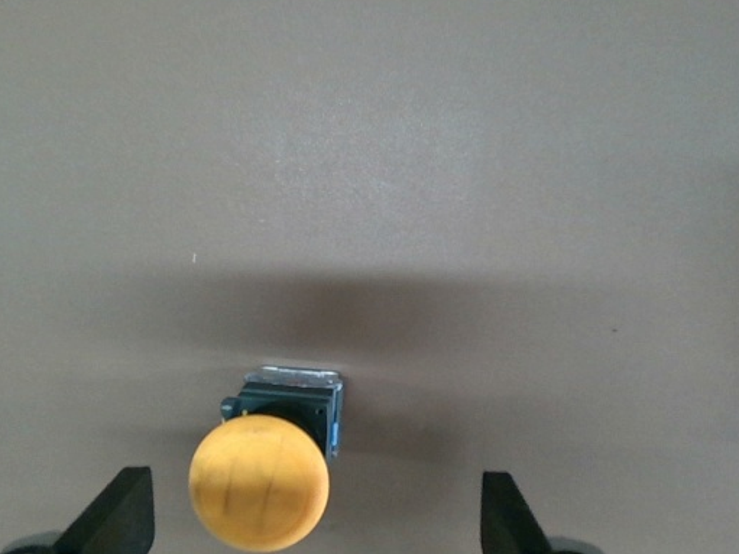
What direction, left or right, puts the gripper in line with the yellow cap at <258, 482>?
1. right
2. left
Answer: 2.
